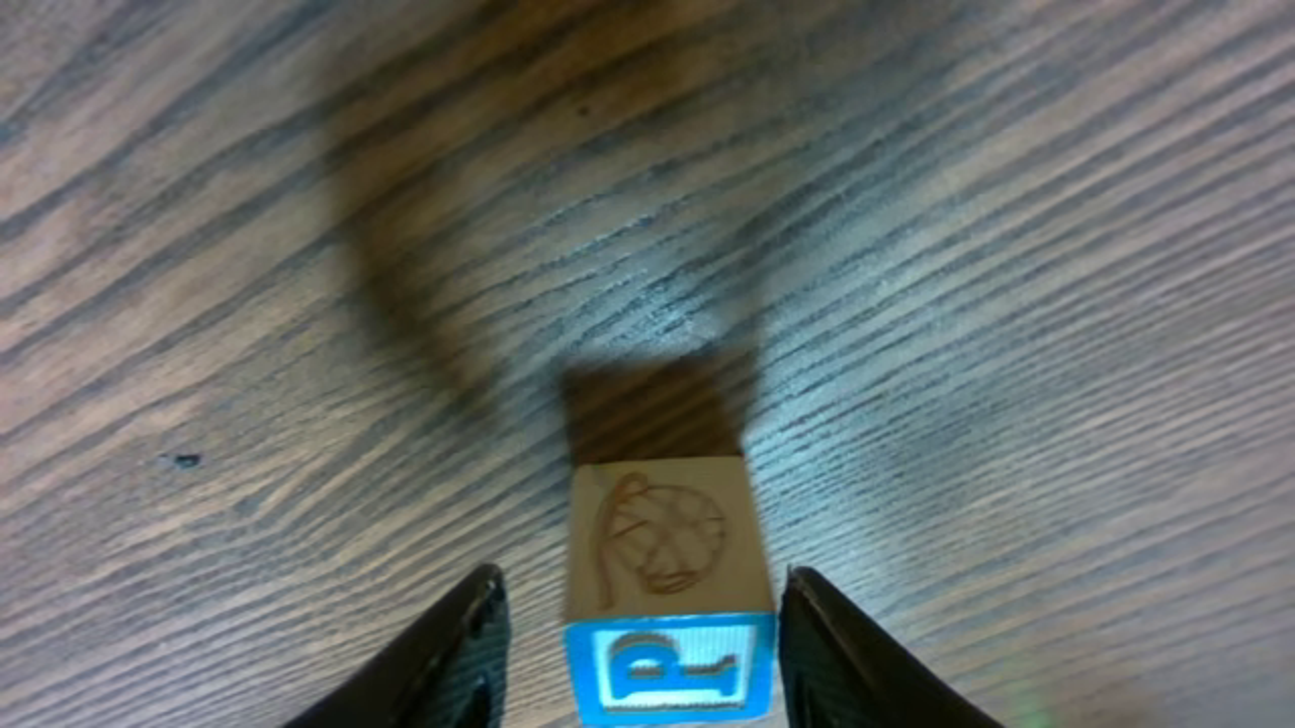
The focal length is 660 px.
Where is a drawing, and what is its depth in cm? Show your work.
Position in the image: (658, 528)
Edge pixels: (594, 544), (724, 525)
Size in the image = √((724 − 594)² + (544 − 525)²) = 131 px
Real size ≈ 2.0 cm
Depth = focal length × real size ÷ size in the image = 660 × 2.0 ÷ 131 = 10.1 cm
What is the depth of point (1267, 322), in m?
0.099
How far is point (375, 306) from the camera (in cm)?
9.4
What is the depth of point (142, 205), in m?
0.084
